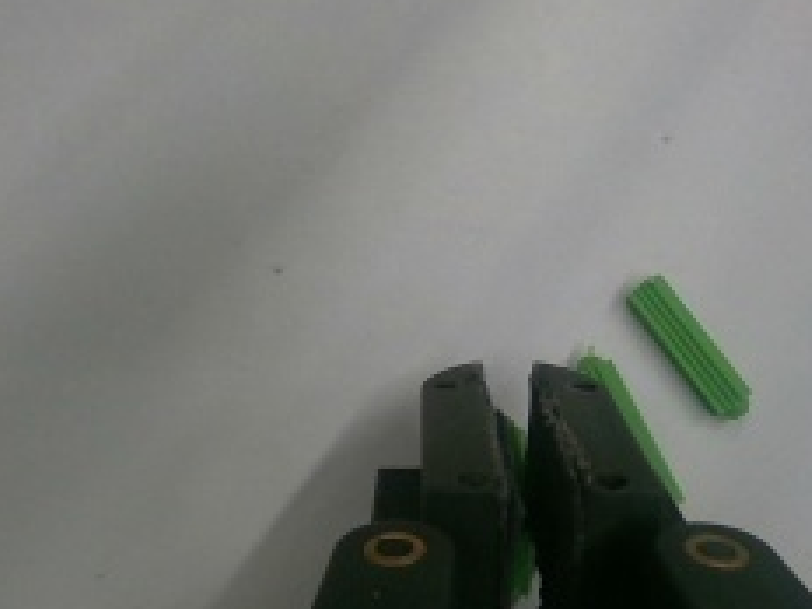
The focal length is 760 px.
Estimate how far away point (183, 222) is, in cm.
12.1
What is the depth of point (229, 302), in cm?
11.8
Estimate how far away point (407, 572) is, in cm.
6.8
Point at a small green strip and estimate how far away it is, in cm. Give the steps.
Position in the image: (659, 309)
Endpoints: (641, 285), (741, 415)
Apparent span = √((741 - 641)² + (415 - 285)²) = 164 px
Real span ≈ 2.5 cm
Depth = focal length · real span / apparent span = 760 · 2.5 / 164 = 11.6 cm
